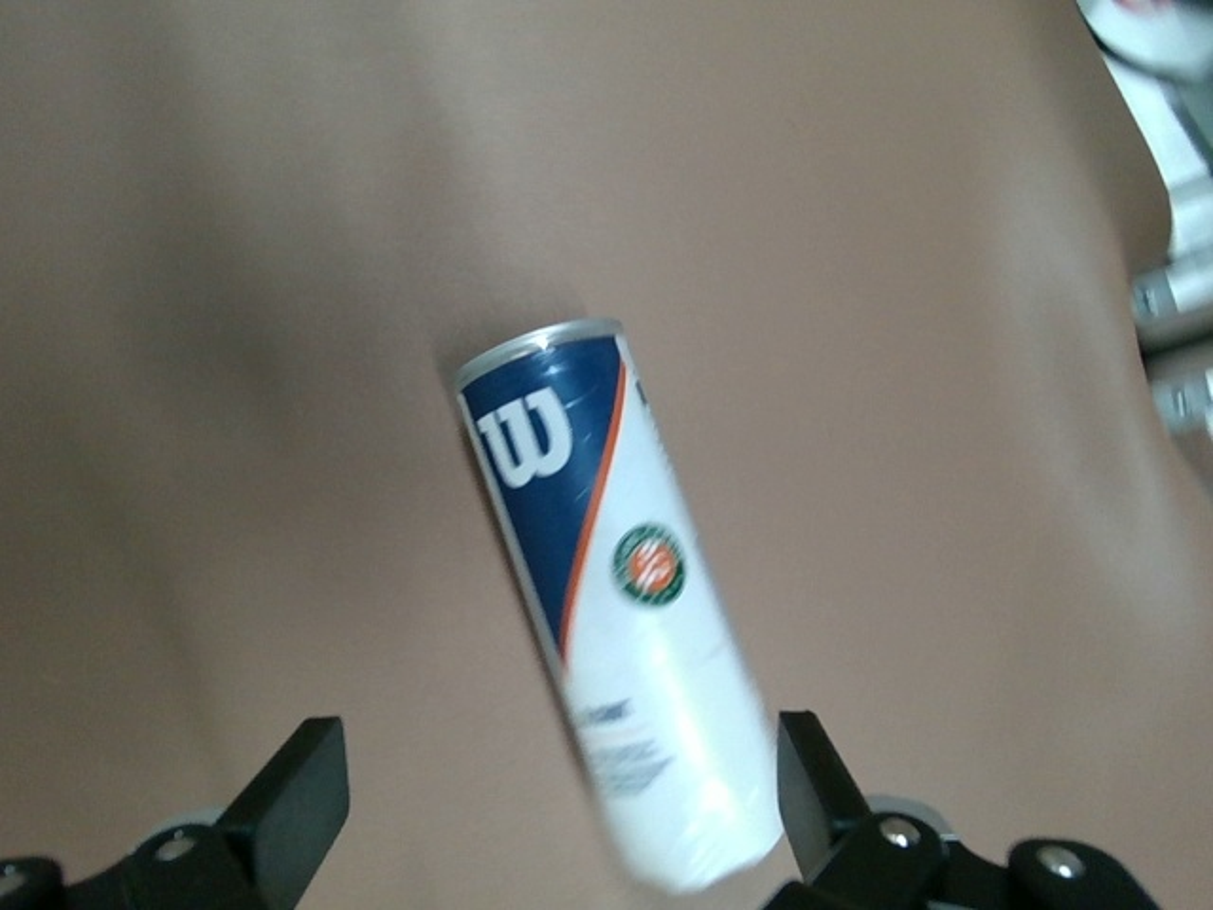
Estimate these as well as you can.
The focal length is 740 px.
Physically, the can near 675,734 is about 20.8cm in length.
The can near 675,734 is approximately 7.0cm in width.
